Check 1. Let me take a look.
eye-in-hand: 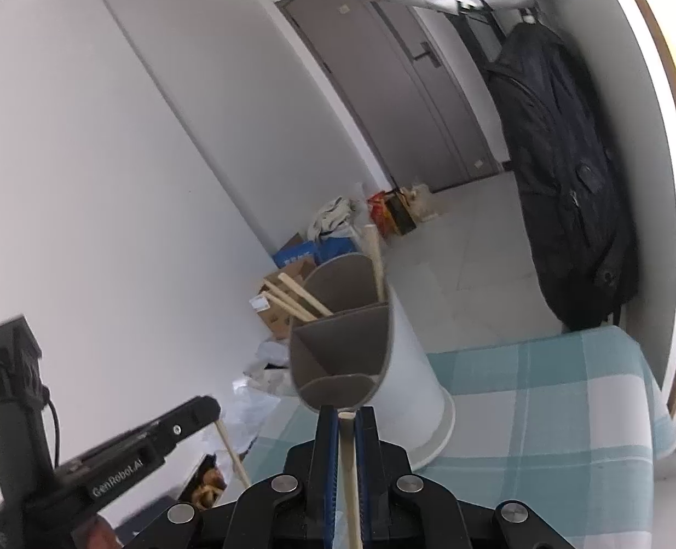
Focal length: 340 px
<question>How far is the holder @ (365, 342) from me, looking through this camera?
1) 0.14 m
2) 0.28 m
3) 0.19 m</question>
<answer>2) 0.28 m</answer>
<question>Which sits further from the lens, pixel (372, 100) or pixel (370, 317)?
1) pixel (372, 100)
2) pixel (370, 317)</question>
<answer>1) pixel (372, 100)</answer>
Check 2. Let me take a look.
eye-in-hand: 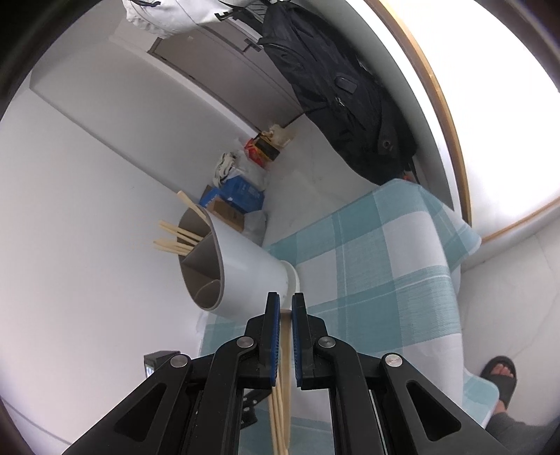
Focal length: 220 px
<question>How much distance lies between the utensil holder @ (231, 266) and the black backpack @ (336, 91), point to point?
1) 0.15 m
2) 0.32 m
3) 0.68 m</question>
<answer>2) 0.32 m</answer>
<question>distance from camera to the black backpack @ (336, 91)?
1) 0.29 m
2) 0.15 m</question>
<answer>1) 0.29 m</answer>
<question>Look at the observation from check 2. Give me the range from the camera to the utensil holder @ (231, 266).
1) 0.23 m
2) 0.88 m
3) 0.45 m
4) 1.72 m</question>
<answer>1) 0.23 m</answer>
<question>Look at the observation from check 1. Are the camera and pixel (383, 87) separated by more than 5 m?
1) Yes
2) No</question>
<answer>2) No</answer>
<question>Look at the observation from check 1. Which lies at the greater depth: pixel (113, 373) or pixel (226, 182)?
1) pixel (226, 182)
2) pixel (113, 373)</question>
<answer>1) pixel (226, 182)</answer>
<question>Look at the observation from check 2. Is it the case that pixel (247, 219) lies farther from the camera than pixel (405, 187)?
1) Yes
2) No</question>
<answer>1) Yes</answer>
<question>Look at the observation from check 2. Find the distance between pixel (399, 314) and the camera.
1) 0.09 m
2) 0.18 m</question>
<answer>2) 0.18 m</answer>
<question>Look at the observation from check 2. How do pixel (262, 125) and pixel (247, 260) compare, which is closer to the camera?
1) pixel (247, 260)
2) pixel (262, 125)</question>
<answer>1) pixel (247, 260)</answer>
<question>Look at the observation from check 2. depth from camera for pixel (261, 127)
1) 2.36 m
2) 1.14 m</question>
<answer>1) 2.36 m</answer>
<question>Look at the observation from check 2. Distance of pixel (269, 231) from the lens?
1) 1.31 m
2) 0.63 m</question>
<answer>1) 1.31 m</answer>
